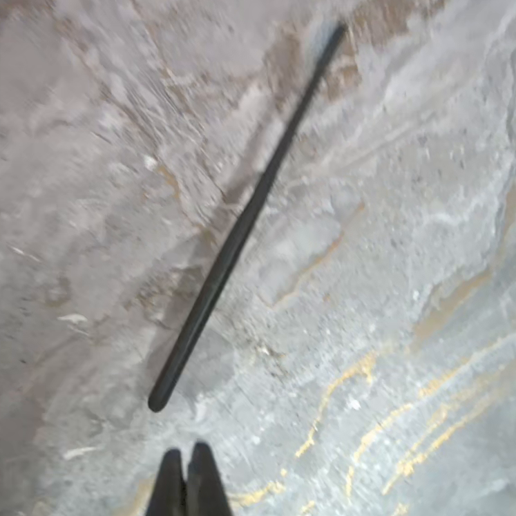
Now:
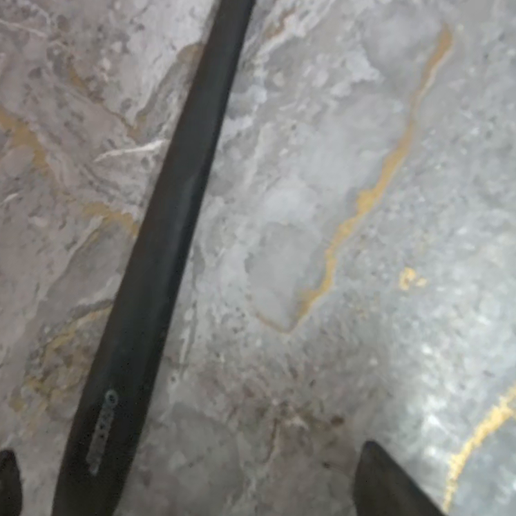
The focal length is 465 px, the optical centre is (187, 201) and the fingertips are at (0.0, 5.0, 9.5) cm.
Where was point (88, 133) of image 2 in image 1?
[203, 191]
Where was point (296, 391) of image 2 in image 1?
[267, 335]
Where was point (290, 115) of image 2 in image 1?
[294, 214]
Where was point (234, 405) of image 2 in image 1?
[236, 335]
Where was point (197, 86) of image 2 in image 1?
[257, 188]
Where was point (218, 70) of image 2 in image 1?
[266, 184]
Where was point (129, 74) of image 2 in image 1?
[229, 172]
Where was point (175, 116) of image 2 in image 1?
[246, 198]
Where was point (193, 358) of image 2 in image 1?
[224, 308]
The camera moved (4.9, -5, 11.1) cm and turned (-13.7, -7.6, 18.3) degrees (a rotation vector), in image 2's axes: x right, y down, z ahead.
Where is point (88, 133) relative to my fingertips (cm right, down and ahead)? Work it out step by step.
Match in image 1: (203, 191)
Lens distortion: small
Without the rotation = (203, 191) rotated by (13.7, 7.6, -18.3) degrees = (244, 63)
Disparity in x = 244 - 88 = 156 px
Pixels from centre = 244 - 187 = 57 px
Depth = (focal length · move right - pixels from centre · move ahead) / disparity = (465 · 4.9 - 57 · 11.1) / 156 = (2278.5 - 632.7) / 156 = 1645.8 / 156 = 10.5 cm
Right of the camera ≈ -2.3 cm
Down from the camera ≈ -1.4 cm
From the fingertips = (right, down, depth) - fingertips = (-2.3, -1.4, 10.5) - (0.0, 5.0, 9.5) = (-2.3, -6.4, 1.0) cm
Would closing now pinch that exact spot? no
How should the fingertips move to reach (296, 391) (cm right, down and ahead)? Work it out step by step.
Match in image 1: (267, 335)
Lens distortion: small
Without the rotation = (267, 335) rotated by (13.7, 7.6, -18.3) degrees = (349, 183)
Disparity in y = 183 - 391 = -208 px
Pixels from centre = 183 - 201 = -18 px
Depth = (focal length · move down - pixels from centre · move ahead) / disparity = (465 · (-5) - (-18) · 11.1) / (-208) = (-2325 - (-199.8)) / (-208) = -2125.2 / (-208) = 10.2 cm
Right of the camera ≈ 2.4 cm
Down from the camera ≈ 3.9 cm
From the fingertips = (right, down, depth) - fingertips = (2.4, 3.9, 10.2) - (0.0, 5.0, 9.5) = (2.4, -1.1, 0.7) cm
Would closing now pinch that exact spot? maybe
